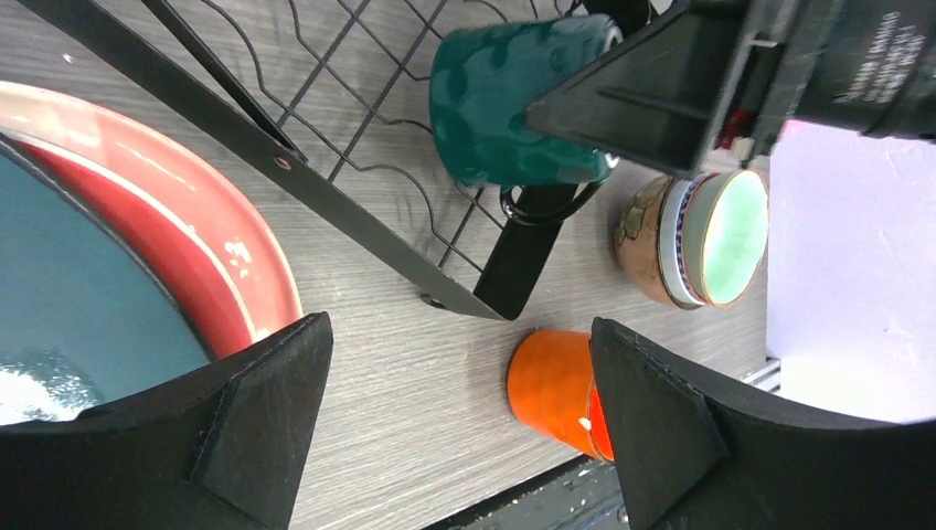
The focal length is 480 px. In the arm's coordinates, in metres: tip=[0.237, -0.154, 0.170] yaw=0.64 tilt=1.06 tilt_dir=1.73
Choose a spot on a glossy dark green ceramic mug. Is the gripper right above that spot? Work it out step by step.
Glossy dark green ceramic mug: at (501, 63)
Where the gripper would land: (288, 301)
Gap right in the image ≈ 0.064 m
Gap up in the image ≈ 0.116 m
Image right, in the arm's axes = (cos(yaw), sin(yaw)) = (cos(0.64), sin(0.64)) = (0.802, 0.597)
Image up, in the arm's axes = (-sin(yaw), cos(yaw)) = (-0.597, 0.802)
Move = gap right × image right + gap up × image up = 0.064 × (0.802, 0.597) + 0.116 × (-0.597, 0.802) = (-0.018, 0.131) m
Target = tip + move = (0.237, -0.154) + (-0.018, 0.131) = (0.219, -0.023) m
Length of the move = √((-0.018)² + 0.131²) = 0.132 m
Lined up (within 0.02 m)? 0.132 ≥ 0.02, so no
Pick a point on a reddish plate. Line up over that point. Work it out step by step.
Reddish plate: at (235, 304)
Where the gripper would land: (288, 301)
Gap right in the image ≈ -0.044 m
Gap up in the image ≈ 0.004 m
Image right, in the arm's axes = (cos(yaw), sin(yaw)) = (cos(0.64), sin(0.64)) = (0.802, 0.597)
Image up, in the arm's axes = (-sin(yaw), cos(yaw)) = (-0.597, 0.802)
Move = gap right × image right + gap up × image up = -0.044 × (0.802, 0.597) + 0.004 × (-0.597, 0.802) = (-0.038, -0.023) m
Target = tip + move = (0.237, -0.154) + (-0.038, -0.023) = (0.199, -0.177) m
Length of the move = √((-0.038)² + (-0.023)²) = 0.044 m
Lined up before the move (within 0.02 m)? 0.044 ≥ 0.02, so no
